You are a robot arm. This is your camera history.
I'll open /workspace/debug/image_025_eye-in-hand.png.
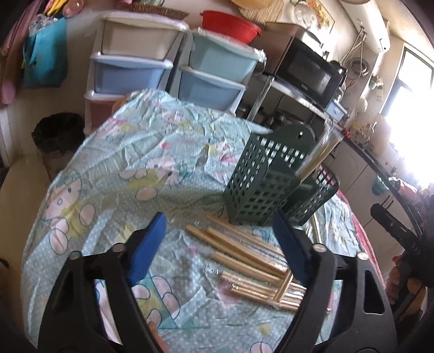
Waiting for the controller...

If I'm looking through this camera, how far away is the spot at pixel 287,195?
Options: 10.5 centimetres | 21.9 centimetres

21.9 centimetres

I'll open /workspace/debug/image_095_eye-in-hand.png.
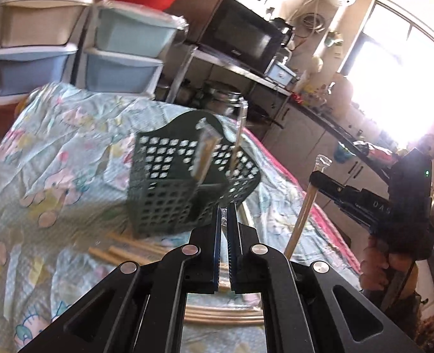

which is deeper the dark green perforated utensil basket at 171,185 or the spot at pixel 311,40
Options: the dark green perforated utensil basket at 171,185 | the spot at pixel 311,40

the spot at pixel 311,40

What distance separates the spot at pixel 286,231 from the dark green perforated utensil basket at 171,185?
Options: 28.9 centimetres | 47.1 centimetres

28.9 centimetres

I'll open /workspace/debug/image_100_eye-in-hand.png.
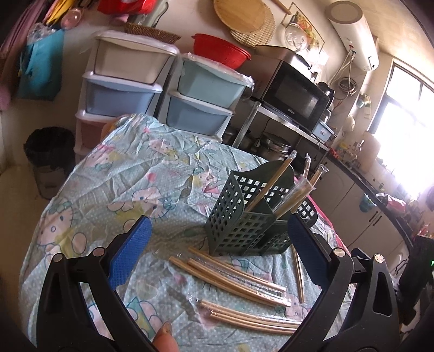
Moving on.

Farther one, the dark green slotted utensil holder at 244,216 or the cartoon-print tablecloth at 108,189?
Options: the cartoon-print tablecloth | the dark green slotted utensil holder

the cartoon-print tablecloth

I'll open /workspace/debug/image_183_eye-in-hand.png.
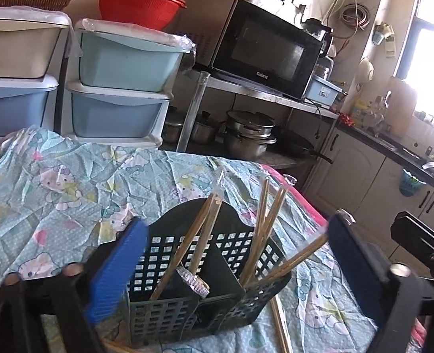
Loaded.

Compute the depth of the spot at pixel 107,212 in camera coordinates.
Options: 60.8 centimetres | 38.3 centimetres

38.3 centimetres

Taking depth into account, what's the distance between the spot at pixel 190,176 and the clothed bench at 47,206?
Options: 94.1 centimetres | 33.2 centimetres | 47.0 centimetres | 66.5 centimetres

33.2 centimetres

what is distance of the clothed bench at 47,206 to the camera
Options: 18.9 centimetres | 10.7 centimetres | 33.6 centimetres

33.6 centimetres

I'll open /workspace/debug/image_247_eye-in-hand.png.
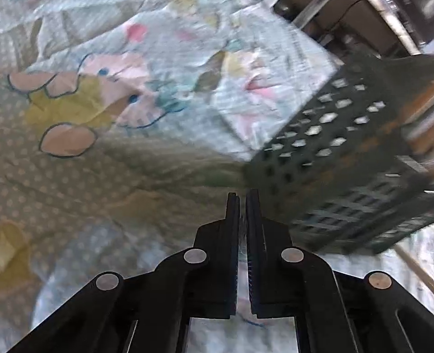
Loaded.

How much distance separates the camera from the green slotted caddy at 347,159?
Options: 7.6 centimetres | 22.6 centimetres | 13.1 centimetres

13.1 centimetres

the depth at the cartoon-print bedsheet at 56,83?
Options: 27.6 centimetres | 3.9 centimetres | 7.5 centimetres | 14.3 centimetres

14.3 centimetres

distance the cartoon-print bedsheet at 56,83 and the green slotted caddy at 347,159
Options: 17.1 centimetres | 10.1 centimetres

17.1 centimetres

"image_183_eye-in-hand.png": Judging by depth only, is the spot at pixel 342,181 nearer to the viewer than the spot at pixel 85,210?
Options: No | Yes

No

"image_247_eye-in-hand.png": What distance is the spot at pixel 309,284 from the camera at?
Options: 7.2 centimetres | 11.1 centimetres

7.2 centimetres

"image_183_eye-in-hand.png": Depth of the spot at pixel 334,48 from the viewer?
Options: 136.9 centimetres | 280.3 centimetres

136.9 centimetres

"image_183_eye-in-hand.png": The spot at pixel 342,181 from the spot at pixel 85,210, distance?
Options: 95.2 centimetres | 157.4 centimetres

157.4 centimetres

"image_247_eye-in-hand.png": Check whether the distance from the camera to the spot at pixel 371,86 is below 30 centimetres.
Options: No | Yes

Yes

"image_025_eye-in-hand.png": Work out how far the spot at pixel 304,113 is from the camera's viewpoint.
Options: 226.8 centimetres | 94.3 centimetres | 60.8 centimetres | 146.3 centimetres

146.3 centimetres

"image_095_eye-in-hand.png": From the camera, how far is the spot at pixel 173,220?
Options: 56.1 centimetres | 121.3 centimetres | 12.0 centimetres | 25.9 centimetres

25.9 centimetres

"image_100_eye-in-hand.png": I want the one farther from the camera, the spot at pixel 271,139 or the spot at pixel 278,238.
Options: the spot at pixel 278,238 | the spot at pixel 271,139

the spot at pixel 271,139

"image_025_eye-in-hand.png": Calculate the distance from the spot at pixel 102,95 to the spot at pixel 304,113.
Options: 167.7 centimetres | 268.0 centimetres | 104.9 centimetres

167.7 centimetres

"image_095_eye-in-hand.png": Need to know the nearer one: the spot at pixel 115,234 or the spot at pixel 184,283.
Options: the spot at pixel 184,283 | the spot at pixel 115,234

the spot at pixel 184,283

